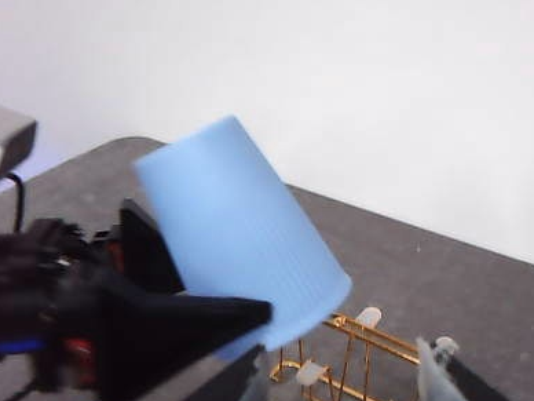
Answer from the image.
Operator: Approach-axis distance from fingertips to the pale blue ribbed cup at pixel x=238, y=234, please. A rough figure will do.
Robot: Roughly 20 cm.
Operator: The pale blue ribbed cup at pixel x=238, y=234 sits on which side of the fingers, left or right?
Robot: I'd say left.
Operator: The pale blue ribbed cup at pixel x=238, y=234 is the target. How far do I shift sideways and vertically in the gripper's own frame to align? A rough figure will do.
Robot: Shift 6 cm to the left and 5 cm down.
